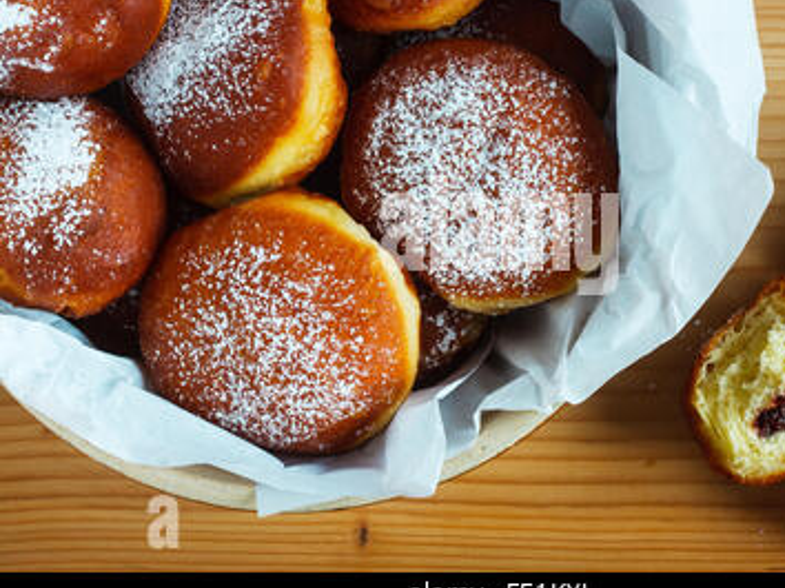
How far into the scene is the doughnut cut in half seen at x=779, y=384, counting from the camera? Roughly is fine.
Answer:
It's roughly 50 cm from the lens.
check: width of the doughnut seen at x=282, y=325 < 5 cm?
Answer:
No.
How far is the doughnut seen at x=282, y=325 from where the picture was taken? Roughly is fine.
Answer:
Approximately 45 cm.
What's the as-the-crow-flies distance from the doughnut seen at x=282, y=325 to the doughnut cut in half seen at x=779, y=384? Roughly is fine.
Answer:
16 cm
